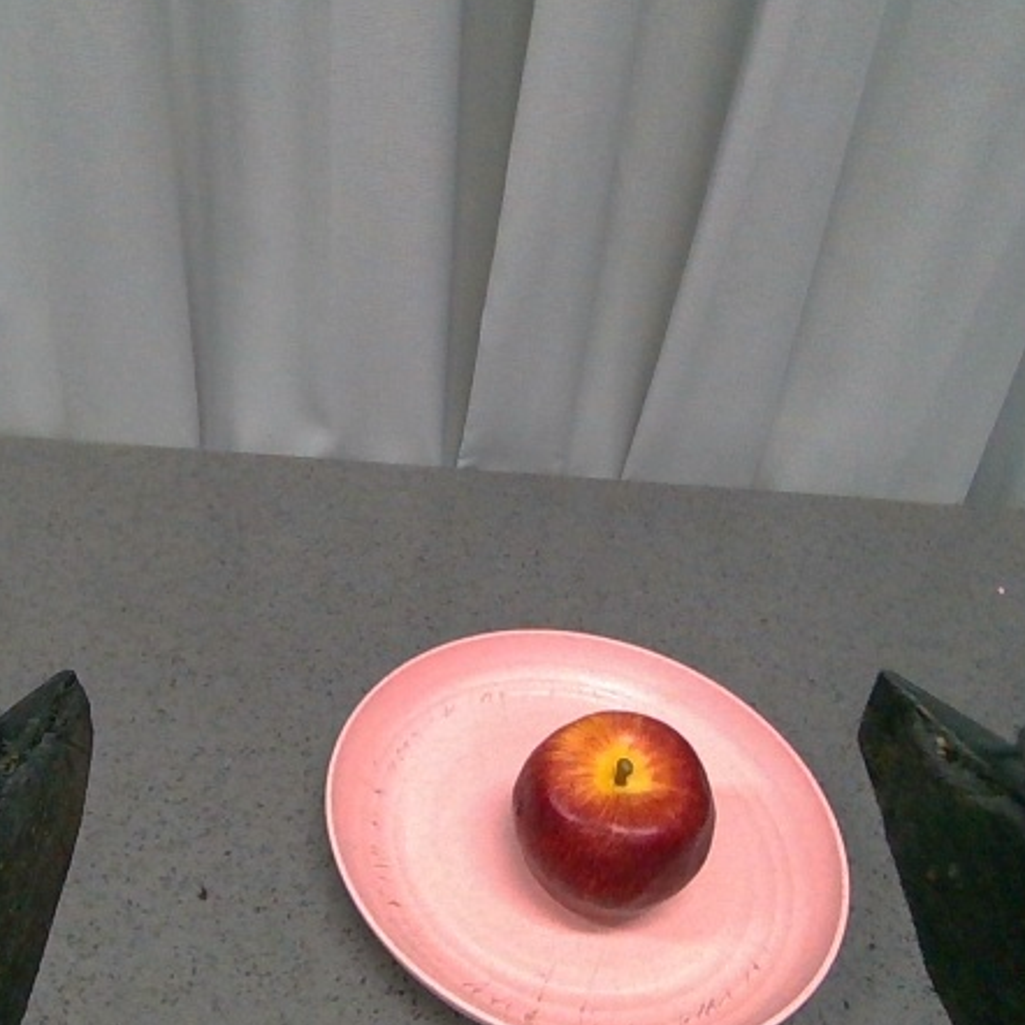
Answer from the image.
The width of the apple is 77 mm.
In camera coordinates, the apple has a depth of 354 mm.
